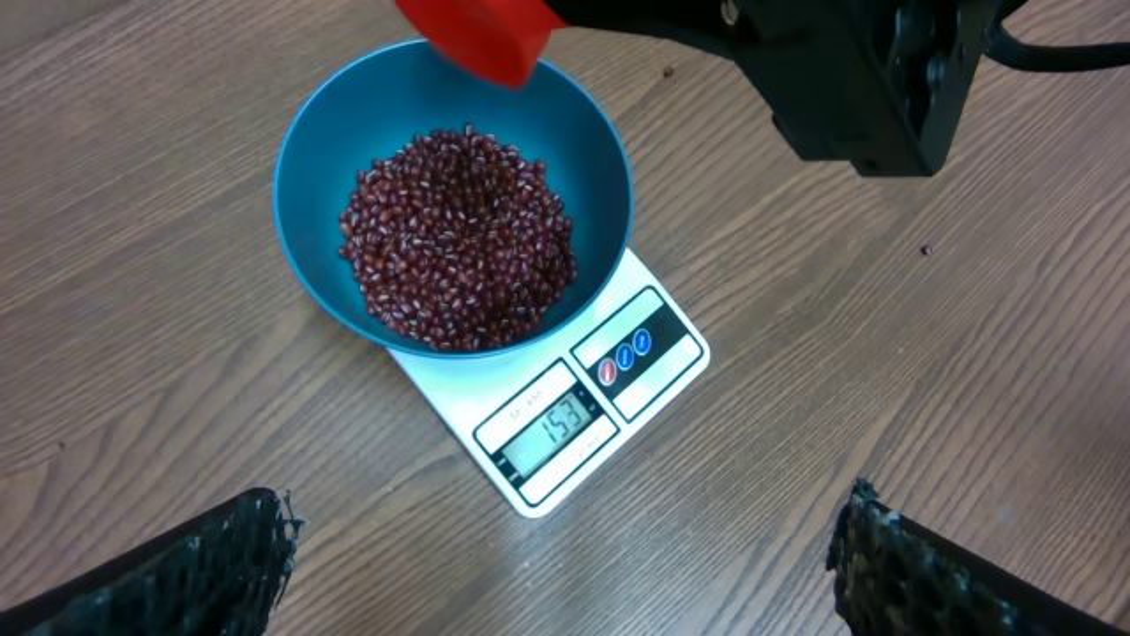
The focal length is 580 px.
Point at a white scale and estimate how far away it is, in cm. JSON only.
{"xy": [542, 407], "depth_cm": 32.7}
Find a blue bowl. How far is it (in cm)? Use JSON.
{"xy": [401, 94], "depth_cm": 31.0}
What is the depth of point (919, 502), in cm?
36.3
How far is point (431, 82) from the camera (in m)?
0.310
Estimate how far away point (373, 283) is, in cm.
30.2
